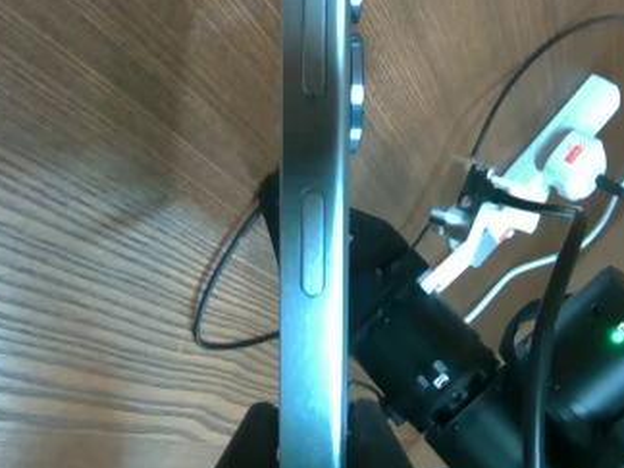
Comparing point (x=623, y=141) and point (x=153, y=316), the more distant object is point (x=623, y=141).
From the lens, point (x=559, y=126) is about 55 cm away.
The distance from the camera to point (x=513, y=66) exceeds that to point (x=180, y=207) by 13 cm.
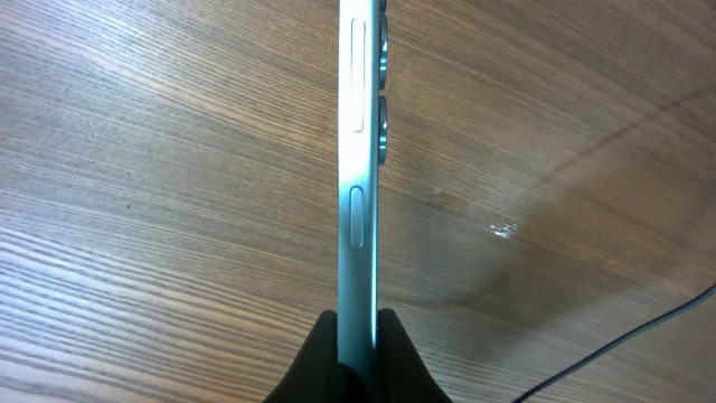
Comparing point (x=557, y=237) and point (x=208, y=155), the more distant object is point (x=557, y=237).
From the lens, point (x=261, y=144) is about 27 cm away.
